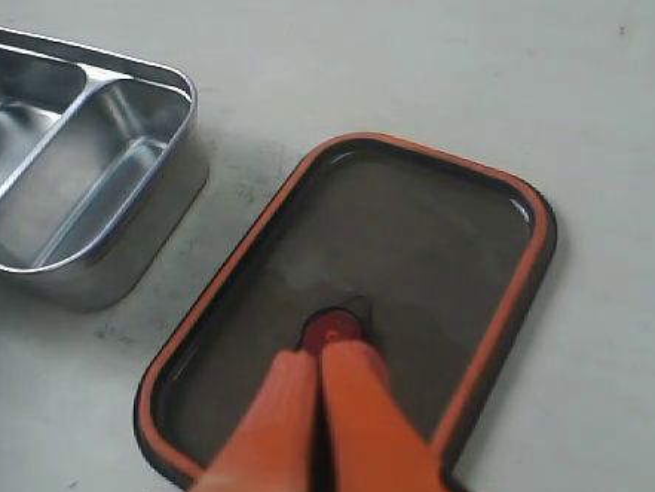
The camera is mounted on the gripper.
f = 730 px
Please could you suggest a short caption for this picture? Orange gripper reaching over a lunch box lid
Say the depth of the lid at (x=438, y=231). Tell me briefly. About 40.3cm.
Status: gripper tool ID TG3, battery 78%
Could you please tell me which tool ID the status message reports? TG3
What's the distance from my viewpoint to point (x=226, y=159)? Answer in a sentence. I'd estimate 46.2cm.
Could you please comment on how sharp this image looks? The image is somewhat soft and grainy, with the gripper fingers in the foreground looking blurry.
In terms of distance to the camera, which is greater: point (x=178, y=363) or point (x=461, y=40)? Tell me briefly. Point (x=461, y=40), by depth.
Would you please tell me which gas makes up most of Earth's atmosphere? Nitrogen
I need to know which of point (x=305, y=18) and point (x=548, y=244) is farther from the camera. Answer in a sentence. That would be point (x=305, y=18).
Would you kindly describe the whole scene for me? A dark rectangular lid with an orange rim lies on a pale surface, and a pair of orange gripper fingers reaches toward a small round red part on it. To the left, partly out of view, is a shiny metal container with a divider inside.
